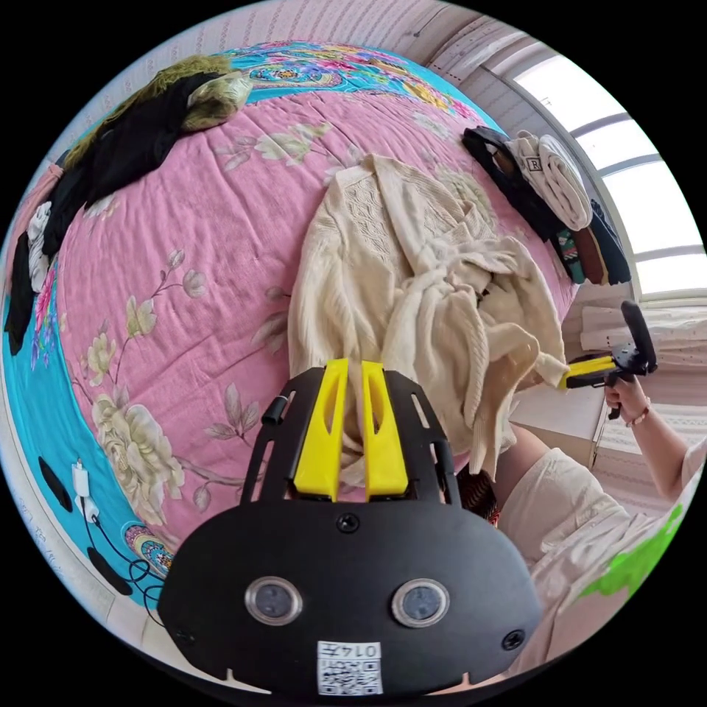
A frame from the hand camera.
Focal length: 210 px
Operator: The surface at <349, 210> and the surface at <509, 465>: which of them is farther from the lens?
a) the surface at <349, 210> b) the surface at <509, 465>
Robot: b) the surface at <509, 465>
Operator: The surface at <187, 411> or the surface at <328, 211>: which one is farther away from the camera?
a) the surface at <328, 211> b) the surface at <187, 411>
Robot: a) the surface at <328, 211>
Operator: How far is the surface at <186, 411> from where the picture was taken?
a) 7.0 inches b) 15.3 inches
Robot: a) 7.0 inches
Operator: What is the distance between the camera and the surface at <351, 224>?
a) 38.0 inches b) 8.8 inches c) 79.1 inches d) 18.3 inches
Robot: b) 8.8 inches
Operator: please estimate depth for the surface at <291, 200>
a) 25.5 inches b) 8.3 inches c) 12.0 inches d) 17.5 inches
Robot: b) 8.3 inches
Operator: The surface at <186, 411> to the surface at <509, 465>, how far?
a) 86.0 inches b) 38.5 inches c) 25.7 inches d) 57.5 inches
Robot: c) 25.7 inches
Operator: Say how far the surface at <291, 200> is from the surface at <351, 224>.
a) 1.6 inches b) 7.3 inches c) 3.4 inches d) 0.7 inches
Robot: c) 3.4 inches
